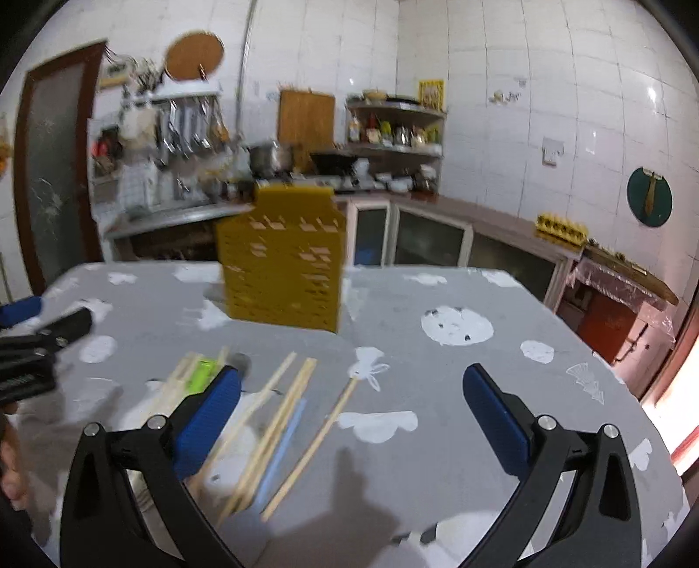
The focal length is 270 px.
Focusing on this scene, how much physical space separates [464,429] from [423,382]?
0.071 m

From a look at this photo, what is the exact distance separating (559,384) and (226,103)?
6.029 feet

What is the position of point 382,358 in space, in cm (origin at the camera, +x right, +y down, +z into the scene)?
(3.7, 8.0, 29.6)

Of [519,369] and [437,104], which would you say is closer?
[519,369]

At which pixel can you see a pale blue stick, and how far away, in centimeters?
(284, 441), 19.2 centimeters

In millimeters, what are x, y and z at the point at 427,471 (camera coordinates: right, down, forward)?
(61, 147, 173)

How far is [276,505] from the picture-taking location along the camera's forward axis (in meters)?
0.139

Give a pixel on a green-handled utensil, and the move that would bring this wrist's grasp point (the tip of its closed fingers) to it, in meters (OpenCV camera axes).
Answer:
(198,377), offset (-0.154, 0.055, 0.101)

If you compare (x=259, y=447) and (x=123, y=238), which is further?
(x=123, y=238)

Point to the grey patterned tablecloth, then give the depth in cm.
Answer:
(437, 372), 27.8 cm

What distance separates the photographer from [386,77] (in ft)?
5.816

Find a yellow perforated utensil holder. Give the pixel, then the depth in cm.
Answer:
[282, 262], 30.1 cm

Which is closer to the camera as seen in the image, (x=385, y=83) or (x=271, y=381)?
(x=271, y=381)

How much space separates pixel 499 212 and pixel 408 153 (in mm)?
866

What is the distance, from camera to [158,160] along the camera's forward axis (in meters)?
1.078

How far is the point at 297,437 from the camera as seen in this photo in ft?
0.649

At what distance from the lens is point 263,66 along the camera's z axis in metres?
1.207

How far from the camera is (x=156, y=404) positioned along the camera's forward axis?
7.68 inches

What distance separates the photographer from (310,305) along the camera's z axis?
325mm

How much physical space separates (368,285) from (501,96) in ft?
5.898

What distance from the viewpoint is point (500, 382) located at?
10.29 inches
